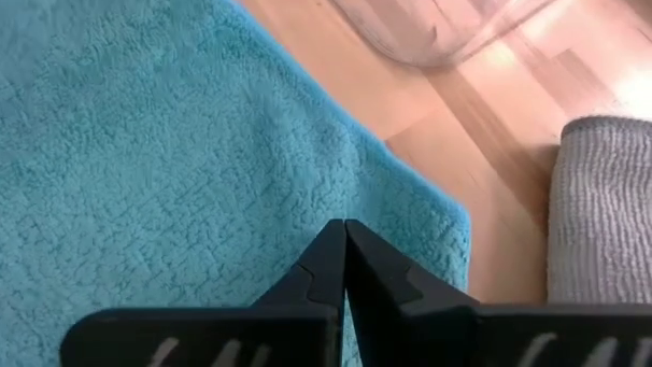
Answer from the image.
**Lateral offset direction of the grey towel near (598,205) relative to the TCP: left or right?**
right

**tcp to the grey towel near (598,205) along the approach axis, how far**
about 0.9 cm

